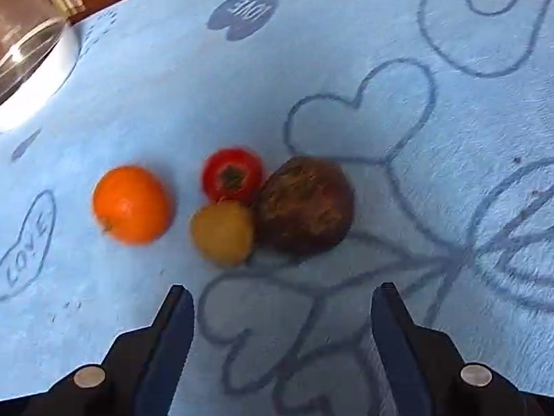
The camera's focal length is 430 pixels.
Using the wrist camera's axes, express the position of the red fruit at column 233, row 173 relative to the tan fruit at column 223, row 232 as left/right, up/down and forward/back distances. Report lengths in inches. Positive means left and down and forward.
-0.1, -0.9, 0.6
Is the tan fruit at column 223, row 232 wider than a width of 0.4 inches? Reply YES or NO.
YES.
